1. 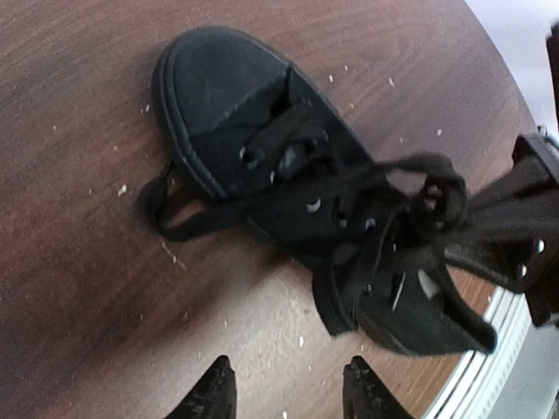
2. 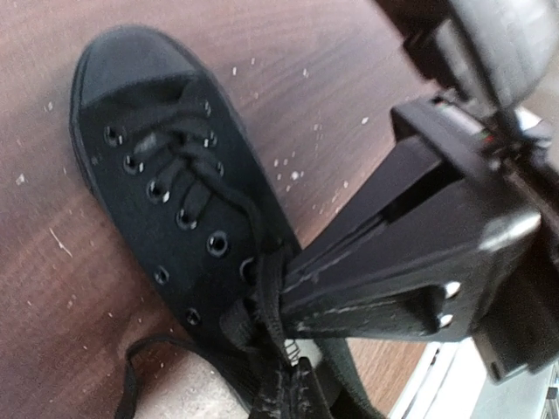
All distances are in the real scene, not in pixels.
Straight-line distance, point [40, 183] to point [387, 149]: 26.8 cm.
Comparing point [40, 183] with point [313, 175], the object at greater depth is point [313, 175].
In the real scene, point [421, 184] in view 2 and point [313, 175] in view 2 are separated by 13.4 cm, point to point.
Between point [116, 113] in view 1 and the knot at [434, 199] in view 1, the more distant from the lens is point [116, 113] in view 1.
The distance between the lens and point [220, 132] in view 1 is 11.6 cm.
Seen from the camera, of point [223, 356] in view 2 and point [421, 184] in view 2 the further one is point [223, 356] in view 2.
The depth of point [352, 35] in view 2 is 29.0 cm.
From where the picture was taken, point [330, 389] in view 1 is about 17.0 cm away.
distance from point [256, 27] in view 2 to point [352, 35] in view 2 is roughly 13.2 cm
